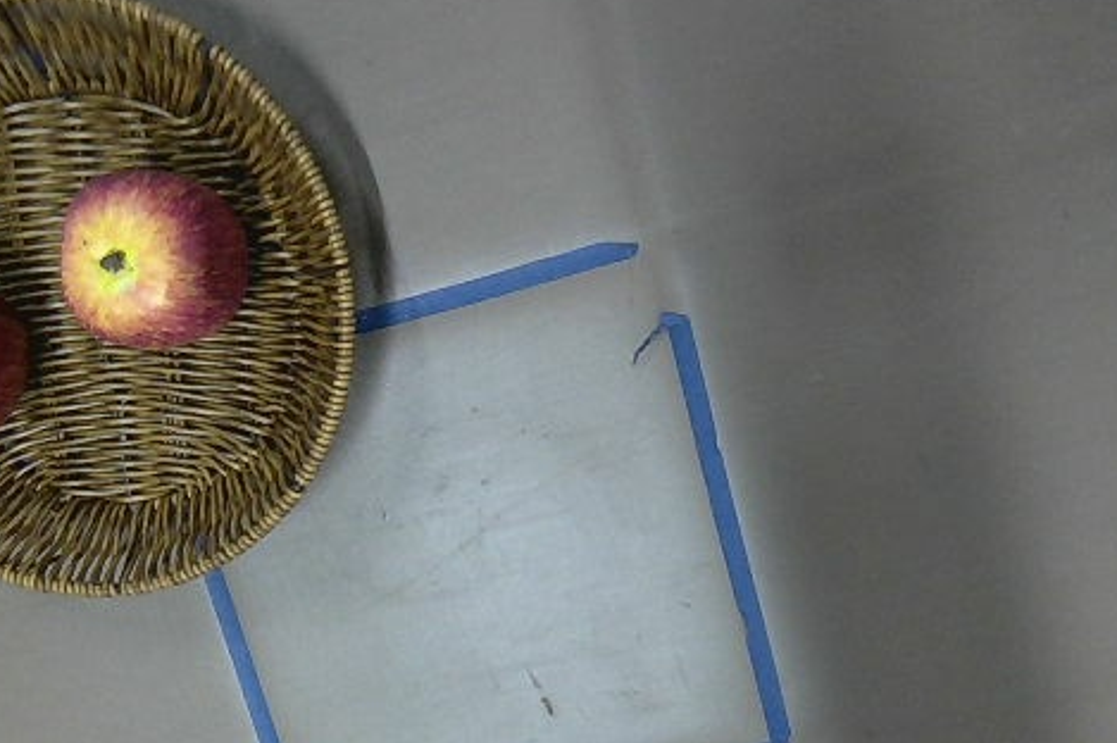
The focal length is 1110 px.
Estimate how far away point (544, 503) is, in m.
0.49
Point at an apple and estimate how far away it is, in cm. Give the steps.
Pixel: (153, 241)
Opposite edges: (63, 258), (246, 258)
Size in pixels = 246 - 63 = 183 px
Actual size ≈ 6.8 cm
Depth = focal length * actual size / size in pixels = 1110 * 6.8 / 183 = 41.2 cm
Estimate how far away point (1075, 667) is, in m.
0.48
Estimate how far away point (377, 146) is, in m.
0.46
